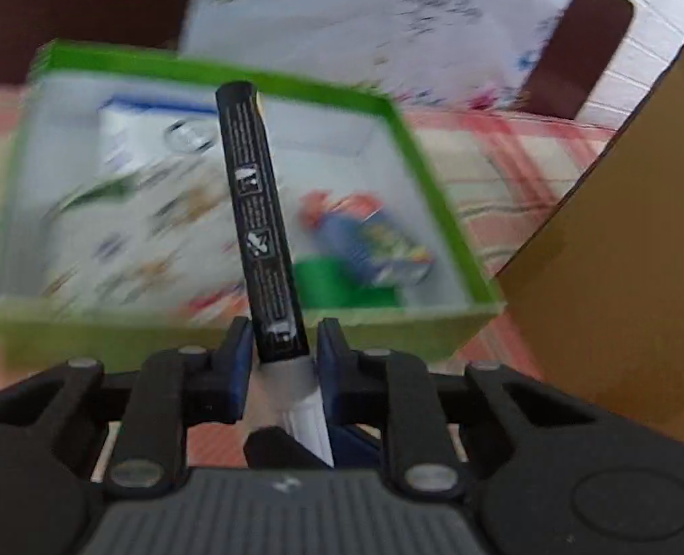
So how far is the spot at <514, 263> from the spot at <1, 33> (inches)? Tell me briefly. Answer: Going straight from the spot at <514, 263> to the spot at <1, 33> covers 17.7 inches.
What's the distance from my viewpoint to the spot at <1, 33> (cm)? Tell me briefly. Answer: The estimated depth of the spot at <1, 33> from the camera is 28.6 centimeters.
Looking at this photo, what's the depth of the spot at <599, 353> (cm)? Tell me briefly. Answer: From the lens, the spot at <599, 353> is about 32.5 centimeters away.
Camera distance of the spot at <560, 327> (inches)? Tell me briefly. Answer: Measured from the camera, the spot at <560, 327> is 13.9 inches away.
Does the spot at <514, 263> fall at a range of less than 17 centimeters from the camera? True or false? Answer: false
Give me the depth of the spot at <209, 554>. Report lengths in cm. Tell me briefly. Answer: The estimated depth of the spot at <209, 554> from the camera is 5.0 centimeters.
